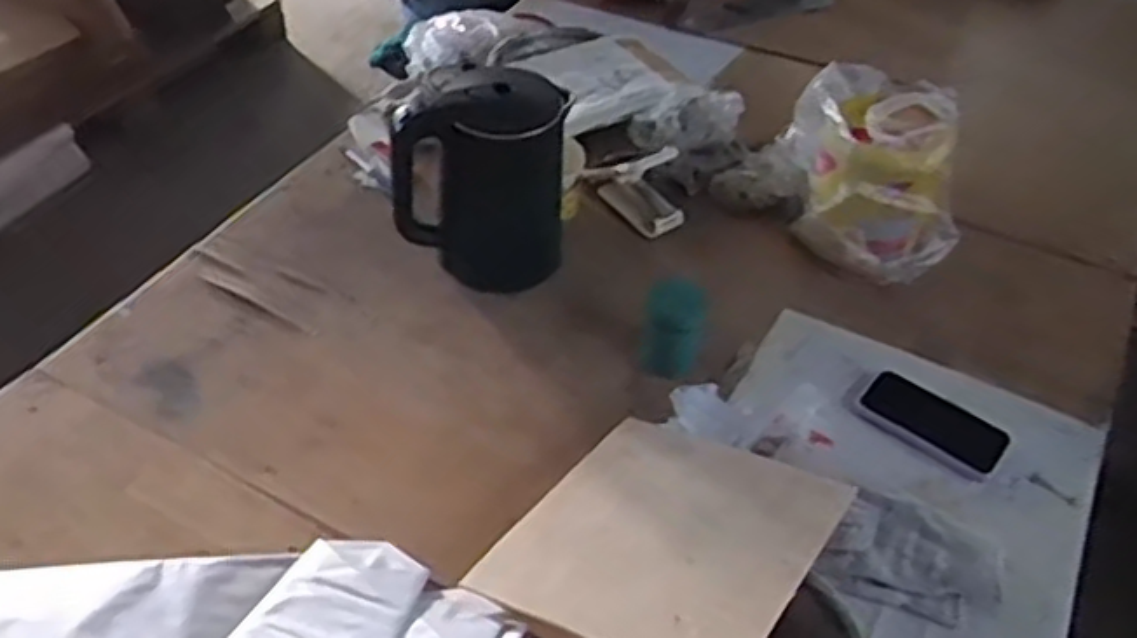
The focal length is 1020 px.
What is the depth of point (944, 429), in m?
1.046
